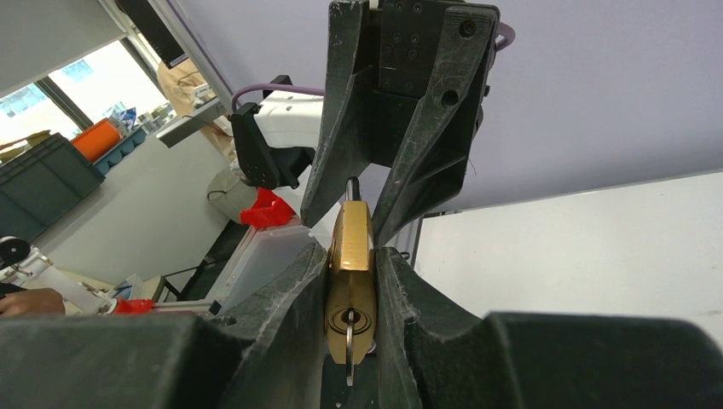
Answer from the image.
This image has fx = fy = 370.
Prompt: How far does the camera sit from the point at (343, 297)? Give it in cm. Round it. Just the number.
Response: 11

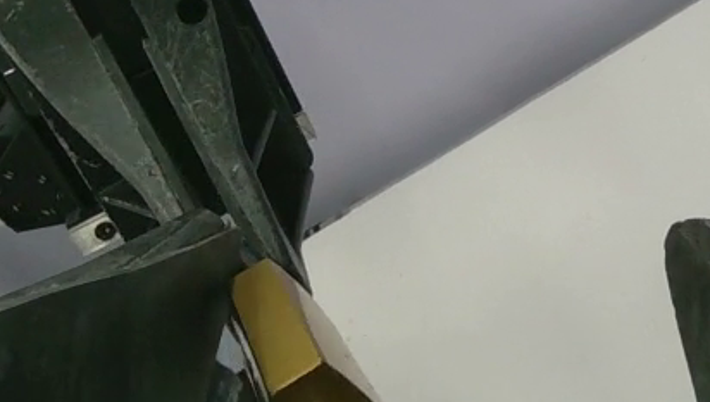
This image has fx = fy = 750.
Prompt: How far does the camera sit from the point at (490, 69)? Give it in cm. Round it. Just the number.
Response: 79

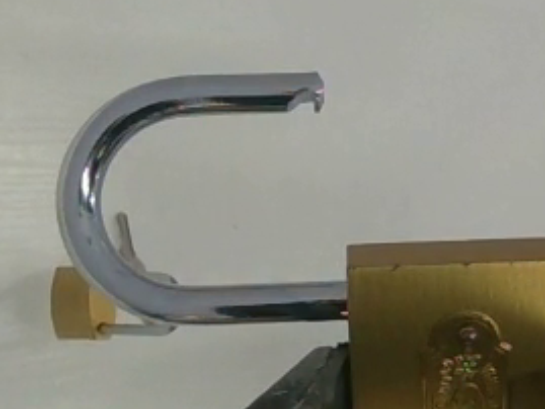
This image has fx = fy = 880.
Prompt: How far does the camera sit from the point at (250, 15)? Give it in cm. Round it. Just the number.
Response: 48

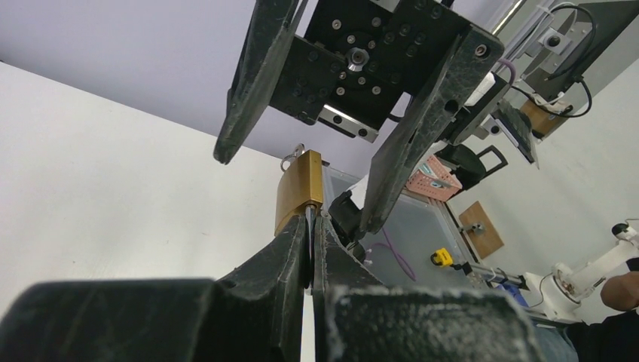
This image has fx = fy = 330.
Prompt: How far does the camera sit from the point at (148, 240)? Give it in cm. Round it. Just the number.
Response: 53

